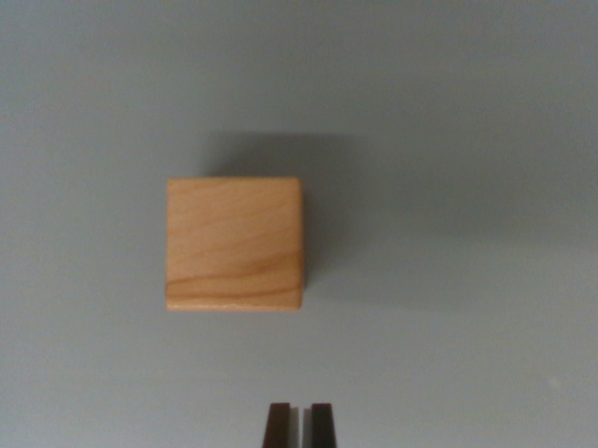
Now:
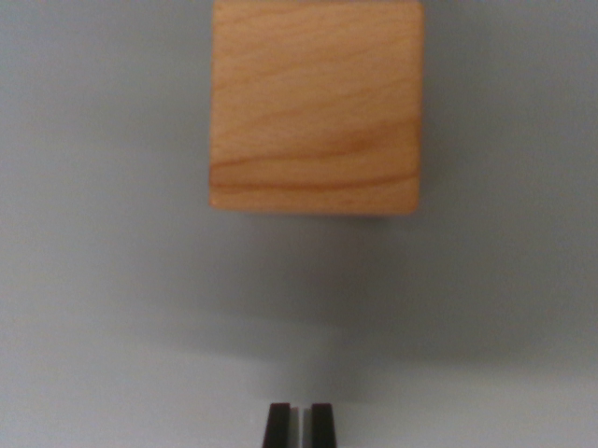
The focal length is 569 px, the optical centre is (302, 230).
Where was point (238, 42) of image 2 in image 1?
[183, 205]
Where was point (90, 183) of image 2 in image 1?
[85, 277]
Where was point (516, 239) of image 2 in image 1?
[387, 310]
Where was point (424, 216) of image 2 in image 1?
[324, 295]
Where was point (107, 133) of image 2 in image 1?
[98, 241]
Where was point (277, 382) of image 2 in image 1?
[223, 416]
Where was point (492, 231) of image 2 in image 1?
[371, 305]
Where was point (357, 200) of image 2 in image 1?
[261, 303]
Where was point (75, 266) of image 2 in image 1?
[76, 337]
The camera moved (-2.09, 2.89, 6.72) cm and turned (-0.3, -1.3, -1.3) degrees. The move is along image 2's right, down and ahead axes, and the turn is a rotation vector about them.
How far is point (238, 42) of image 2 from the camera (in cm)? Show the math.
Match in image 1: (183, 205)
Lens distortion: small
Corrected for the turn = (183, 205) rotated by (0.3, 1.3, 1.3) degrees = (197, 200)
Disparity in y = 200 - 42 = 158 px
Pixels from centre = 200 - 230 = -30 px
Depth = (focal length × move down - pixels from centre × move ahead) / disparity = (569 × 2.89 - (-30) × 6.72) / 158 = (1644.41 - (-201.6)) / 158 = 1846.01 / 158 = 11.7 cm
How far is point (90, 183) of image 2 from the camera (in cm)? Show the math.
Match in image 1: (85, 277)
Lens distortion: small
Corrected for the turn = (85, 277) rotated by (0.3, 1.3, 1.3) degrees = (99, 269)
Disparity in y = 269 - 183 = 86 px
Pixels from centre = 269 - 230 = 39 px
Depth = (focal length × move down - pixels from centre × move ahead) / disparity = (569 × 2.89 - 39 × 6.72) / 86 = (1644.41 - 262.08) / 86 = 1382.33 / 86 = 16.1 cm
